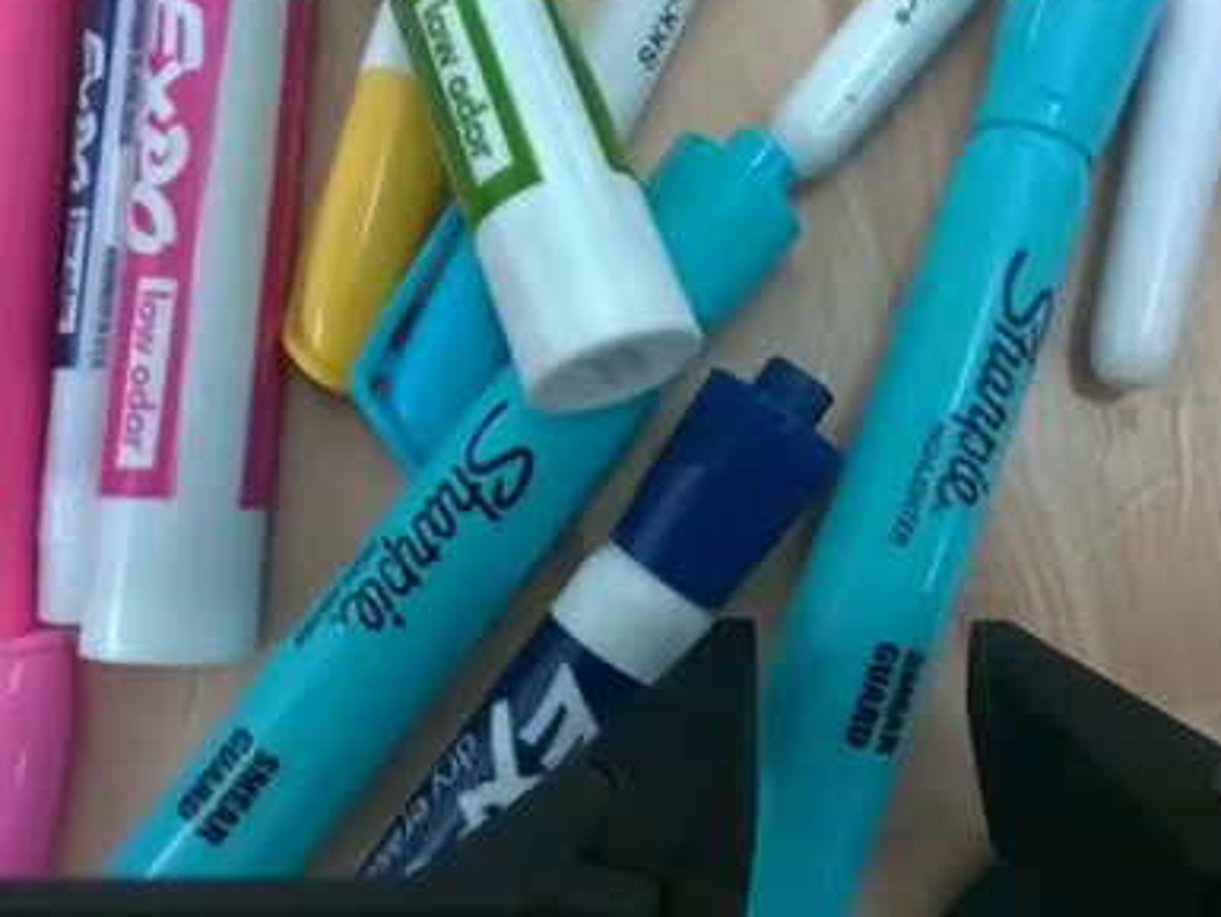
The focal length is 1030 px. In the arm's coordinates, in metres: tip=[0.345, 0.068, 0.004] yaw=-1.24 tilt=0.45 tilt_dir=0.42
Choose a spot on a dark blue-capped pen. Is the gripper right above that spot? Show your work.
Dark blue-capped pen: at (696, 521)
Going straight down, the gripper lands at: (864, 653)
Error right in the picture ≈ -0.018 m
Error up in the picture ≈ 0.015 m
Picture right, in the arm's axes = (cos(yaw), sin(yaw)) = (cos(-1.24), sin(-1.24)) = (0.325, -0.946)
Picture up, in the arm's axes = (-sin(yaw), cos(yaw)) = (0.946, 0.325)
Move = error right * picture right + error up * picture up = -0.018 * (0.325, -0.946) + 0.015 * (0.946, 0.325) = (0.008, 0.022) m
Target = tip + move = (0.345, 0.068) + (0.008, 0.022) = (0.353, 0.090) m
Distance to move = sqrt(0.008^2 + 0.022^2) = 0.023 m
Lined up (within 0.02 m)? 0.023 >= 0.02, so no
